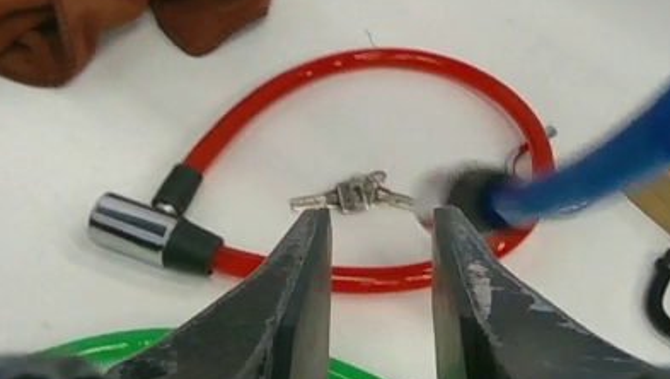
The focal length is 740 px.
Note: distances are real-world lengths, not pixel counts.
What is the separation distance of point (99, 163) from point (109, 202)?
0.050 meters

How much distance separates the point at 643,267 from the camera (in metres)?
0.388

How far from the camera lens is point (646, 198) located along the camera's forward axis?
407 millimetres

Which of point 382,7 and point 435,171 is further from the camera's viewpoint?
point 382,7

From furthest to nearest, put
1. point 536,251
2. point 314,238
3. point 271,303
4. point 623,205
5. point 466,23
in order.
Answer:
1. point 466,23
2. point 623,205
3. point 536,251
4. point 314,238
5. point 271,303

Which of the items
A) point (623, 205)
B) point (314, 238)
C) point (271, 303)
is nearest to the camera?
point (271, 303)

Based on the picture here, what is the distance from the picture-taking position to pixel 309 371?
0.112m

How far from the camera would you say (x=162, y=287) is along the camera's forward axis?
1.167ft

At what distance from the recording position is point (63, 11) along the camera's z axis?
414mm

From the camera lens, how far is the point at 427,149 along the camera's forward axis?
1.391 feet

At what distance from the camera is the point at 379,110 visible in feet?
1.444

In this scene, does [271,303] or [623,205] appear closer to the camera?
[271,303]

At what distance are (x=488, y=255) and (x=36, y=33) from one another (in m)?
0.383

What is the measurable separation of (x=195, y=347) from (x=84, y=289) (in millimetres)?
287

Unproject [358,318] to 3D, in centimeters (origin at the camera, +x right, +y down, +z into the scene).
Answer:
(1.2, 6.0, 35.5)

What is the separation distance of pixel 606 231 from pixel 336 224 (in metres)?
0.150

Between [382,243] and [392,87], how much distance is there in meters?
0.116

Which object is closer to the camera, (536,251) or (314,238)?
(314,238)

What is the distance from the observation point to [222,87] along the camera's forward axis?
1.444ft

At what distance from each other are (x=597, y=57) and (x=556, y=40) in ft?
0.100

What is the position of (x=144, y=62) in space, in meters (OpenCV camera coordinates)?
(-0.113, -0.077, 0.446)

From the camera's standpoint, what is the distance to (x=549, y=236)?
395 millimetres

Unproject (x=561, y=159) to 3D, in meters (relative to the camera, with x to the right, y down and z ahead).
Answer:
(0.135, -0.018, 0.427)
